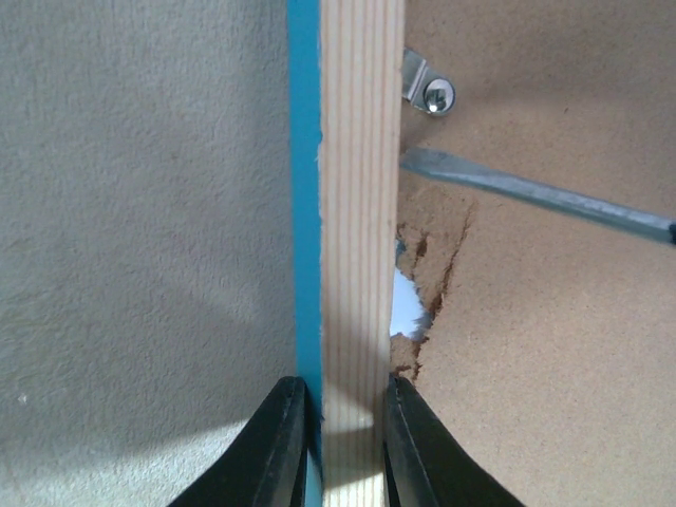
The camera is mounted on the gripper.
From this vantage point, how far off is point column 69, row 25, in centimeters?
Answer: Approx. 6.7 centimeters.
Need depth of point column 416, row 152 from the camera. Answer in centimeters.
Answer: Approx. 8.5 centimeters.
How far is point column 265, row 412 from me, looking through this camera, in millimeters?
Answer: Approx. 74 millimeters.
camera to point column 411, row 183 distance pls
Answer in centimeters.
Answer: Approx. 8.9 centimeters.
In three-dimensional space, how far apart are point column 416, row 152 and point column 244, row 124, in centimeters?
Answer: Approx. 3.5 centimeters.
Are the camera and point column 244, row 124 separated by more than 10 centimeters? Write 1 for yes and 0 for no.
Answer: 0
